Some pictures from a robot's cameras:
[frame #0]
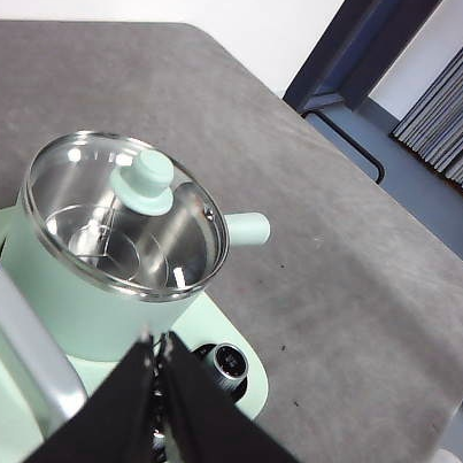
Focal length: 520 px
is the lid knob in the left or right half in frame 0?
left
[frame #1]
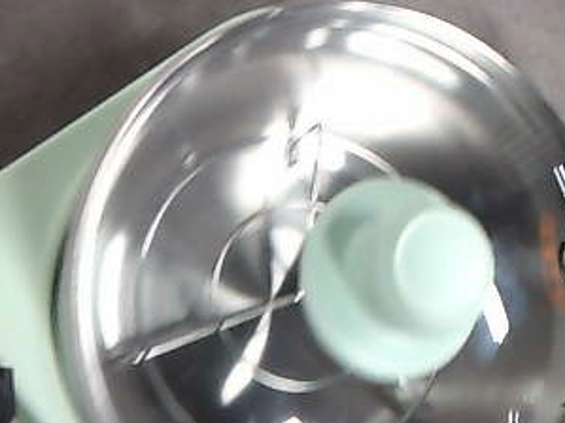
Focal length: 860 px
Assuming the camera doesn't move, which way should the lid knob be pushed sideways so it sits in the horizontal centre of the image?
left
